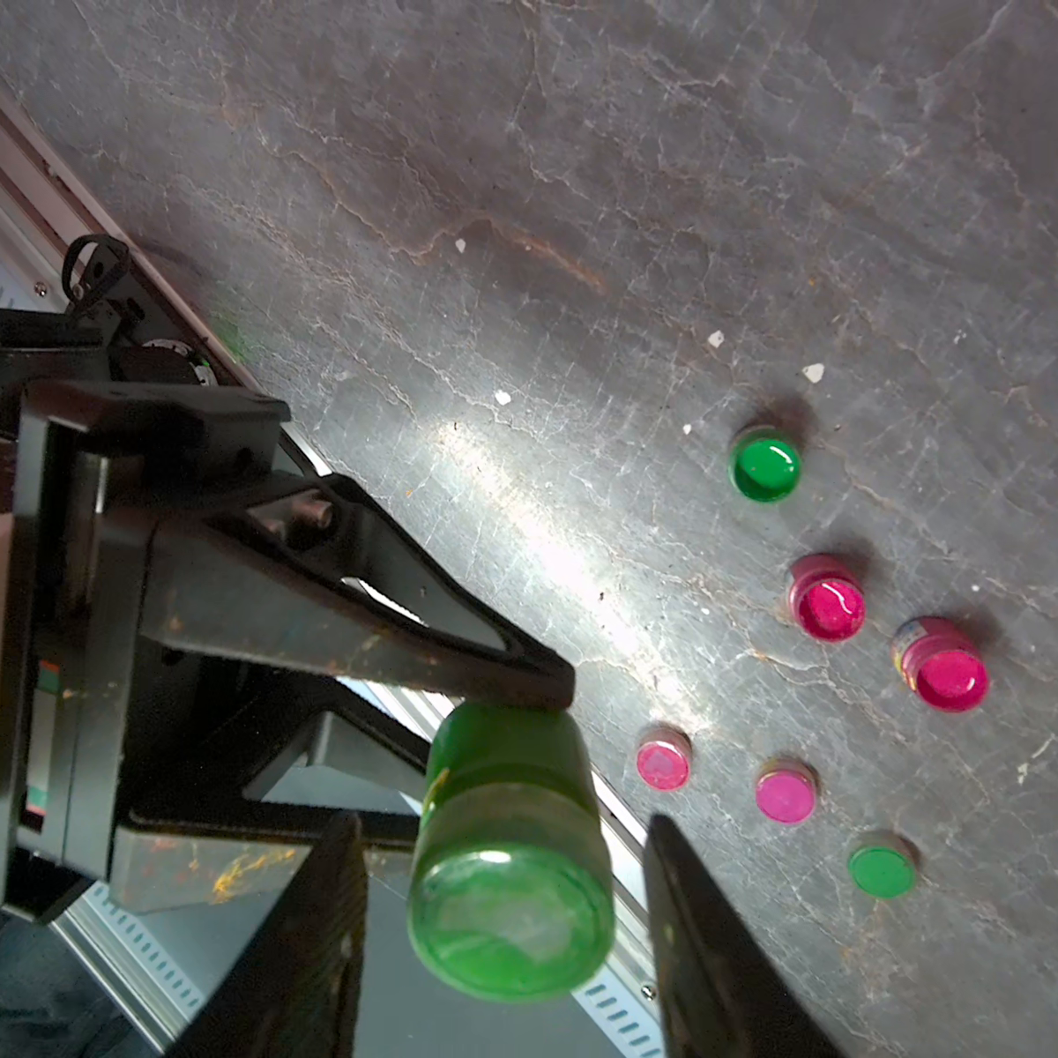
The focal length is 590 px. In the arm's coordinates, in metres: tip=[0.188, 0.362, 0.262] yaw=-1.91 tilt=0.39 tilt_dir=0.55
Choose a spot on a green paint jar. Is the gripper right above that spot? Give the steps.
Green paint jar: at (510, 901)
Where the gripper would land: (511, 856)
Error right in the picture ≈ 0.001 m
Error up in the picture ≈ -0.003 m
Picture right, in the arm's axes = (cos(yaw), sin(yaw)) = (cos(-1.91), sin(-1.91)) = (-0.333, -0.943)
Picture up, in the arm's axes = (-sin(yaw), cos(yaw)) = (0.943, -0.333)
Move = error right × picture right + error up × picture up = 0.001 × (-0.333, -0.943) + (-0.003) × (0.943, -0.333) = (-0.003, 0.000) m
New position = tip + move = (0.188, 0.362) + (-0.003, 0.000) = (0.185, 0.362) m
Length of the move = √((-0.003)² + 0.000²) = 0.003 m
Lined up (within 0.02 m)? 0.003 < 0.02, so yes
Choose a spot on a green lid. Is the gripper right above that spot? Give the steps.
Green lid: at (762, 453)
Where the gripper would land: (511, 856)
Error right in the picture ≈ 0.052 m
Error up in the picture ≈ 0.038 m
Picture right, in the arm's axes = (cos(yaw), sin(yaw)) = (cos(-1.91), sin(-1.91)) = (-0.333, -0.943)
Picture up, in the arm's axes = (-sin(yaw), cos(yaw)) = (0.943, -0.333)
Move = error right × picture right + error up × picture up = 0.052 × (-0.333, -0.943) + 0.038 × (0.943, -0.333) = (0.019, -0.062) m
New position = tip + move = (0.188, 0.362) + (0.019, -0.062) = (0.207, 0.300) m
Length of the move = √(0.019² + (-0.062)²) = 0.065 m
Lined up (within 0.02 m)? 0.065 ≥ 0.02, so no
